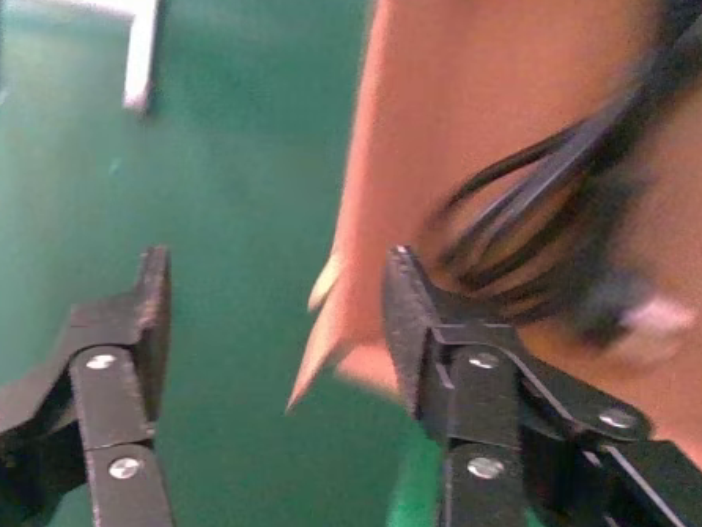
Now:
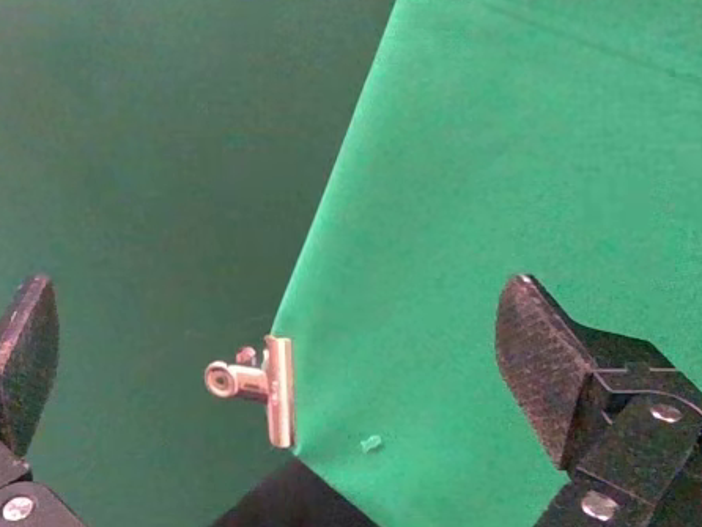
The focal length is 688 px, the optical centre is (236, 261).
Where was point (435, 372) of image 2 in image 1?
out of view
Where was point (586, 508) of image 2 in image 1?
on the gripper
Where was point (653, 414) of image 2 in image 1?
on the gripper
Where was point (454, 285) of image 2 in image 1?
out of view
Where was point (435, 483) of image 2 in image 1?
out of view
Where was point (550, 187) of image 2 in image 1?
out of view
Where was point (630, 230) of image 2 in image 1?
out of view
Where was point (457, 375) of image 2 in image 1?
out of view
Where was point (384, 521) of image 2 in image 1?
out of view
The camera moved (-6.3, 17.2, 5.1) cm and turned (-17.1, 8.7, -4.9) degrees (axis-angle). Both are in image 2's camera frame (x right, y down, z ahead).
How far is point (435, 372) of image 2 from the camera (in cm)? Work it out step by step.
Same point in image 1: out of view, so can't triangulate
Depth ≈ 36.5 cm
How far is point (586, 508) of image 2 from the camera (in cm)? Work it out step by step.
Same point in image 1: it moves with the camera, so can't triangulate
Depth ≈ 8.3 cm
